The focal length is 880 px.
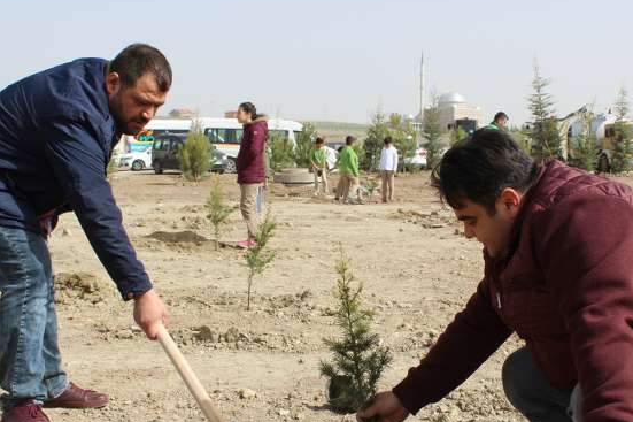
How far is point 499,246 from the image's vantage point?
8.56 ft

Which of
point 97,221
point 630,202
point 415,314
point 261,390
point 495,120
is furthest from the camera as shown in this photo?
point 495,120

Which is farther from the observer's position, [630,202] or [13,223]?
[13,223]

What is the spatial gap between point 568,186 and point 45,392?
101 inches

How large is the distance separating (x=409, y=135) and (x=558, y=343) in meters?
29.4

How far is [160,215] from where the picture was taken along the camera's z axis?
578 inches

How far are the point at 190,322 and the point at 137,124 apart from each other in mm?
2701

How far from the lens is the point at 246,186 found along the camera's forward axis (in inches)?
410

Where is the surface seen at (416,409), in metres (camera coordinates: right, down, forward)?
(0.36, 0.72, 3.19)

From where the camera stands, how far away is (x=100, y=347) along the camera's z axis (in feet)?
18.4

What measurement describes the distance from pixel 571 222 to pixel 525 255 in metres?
0.21

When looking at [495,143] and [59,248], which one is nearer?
[495,143]

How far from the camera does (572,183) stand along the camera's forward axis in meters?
2.43

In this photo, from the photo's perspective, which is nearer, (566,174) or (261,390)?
(566,174)

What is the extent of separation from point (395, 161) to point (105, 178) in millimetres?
16259

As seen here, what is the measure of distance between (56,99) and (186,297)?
144 inches

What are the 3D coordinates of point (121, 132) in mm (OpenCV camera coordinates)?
(-833, -332, 3837)

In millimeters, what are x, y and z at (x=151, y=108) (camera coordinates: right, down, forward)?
(-690, -426, 3752)

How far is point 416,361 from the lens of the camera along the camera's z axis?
17.0ft

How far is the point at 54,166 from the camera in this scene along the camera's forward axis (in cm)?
357

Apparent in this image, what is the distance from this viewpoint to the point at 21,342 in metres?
3.77

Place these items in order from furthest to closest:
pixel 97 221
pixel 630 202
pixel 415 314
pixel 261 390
1. pixel 415 314
2. pixel 261 390
3. pixel 97 221
4. pixel 630 202

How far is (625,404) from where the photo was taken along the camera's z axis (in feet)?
7.14
